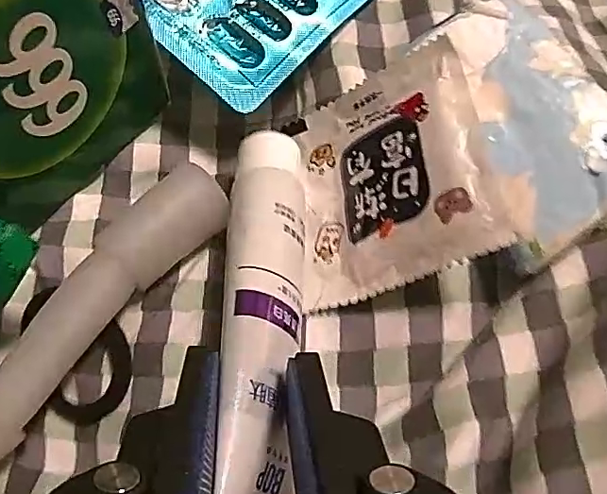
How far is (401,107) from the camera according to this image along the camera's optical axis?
15.8cm

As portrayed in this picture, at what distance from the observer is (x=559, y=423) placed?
119 mm

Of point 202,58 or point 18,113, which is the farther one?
point 202,58

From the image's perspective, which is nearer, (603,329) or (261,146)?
(603,329)

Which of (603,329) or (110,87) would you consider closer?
(603,329)

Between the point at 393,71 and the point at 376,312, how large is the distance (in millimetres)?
69

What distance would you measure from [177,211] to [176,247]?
1.0 cm

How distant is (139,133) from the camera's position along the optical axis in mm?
185

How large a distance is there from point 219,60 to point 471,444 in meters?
0.13

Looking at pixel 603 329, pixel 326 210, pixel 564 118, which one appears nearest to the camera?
pixel 603 329

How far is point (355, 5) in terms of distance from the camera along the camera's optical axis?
7.15 inches

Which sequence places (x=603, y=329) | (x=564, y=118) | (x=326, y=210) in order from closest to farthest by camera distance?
(x=603, y=329), (x=564, y=118), (x=326, y=210)

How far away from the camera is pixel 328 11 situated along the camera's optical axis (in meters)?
0.18

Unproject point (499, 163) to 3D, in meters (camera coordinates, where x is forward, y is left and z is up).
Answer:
(0.144, -0.051, 0.021)

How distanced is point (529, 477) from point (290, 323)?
0.07m

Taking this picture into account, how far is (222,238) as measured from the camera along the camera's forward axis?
0.559ft

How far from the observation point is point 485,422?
5.13 inches

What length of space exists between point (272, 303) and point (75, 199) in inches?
3.35

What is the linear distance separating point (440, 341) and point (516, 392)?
2.5cm

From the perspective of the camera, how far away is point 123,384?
147 mm

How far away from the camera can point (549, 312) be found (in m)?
0.14

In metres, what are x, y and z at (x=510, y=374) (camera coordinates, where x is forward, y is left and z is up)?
(0.135, -0.051, -0.031)

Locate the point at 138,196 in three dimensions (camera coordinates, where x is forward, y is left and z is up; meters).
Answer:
(0.177, 0.052, 0.015)
